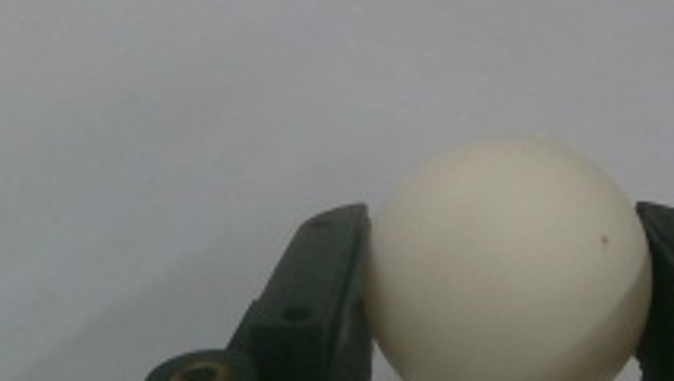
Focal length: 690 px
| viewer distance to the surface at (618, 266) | 6.8 centimeters |
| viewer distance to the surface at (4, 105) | 17.9 centimeters |
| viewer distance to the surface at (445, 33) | 21.2 centimeters |
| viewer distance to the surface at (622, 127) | 19.5 centimeters |
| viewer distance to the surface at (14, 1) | 20.0 centimeters |
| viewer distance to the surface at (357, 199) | 17.1 centimeters |
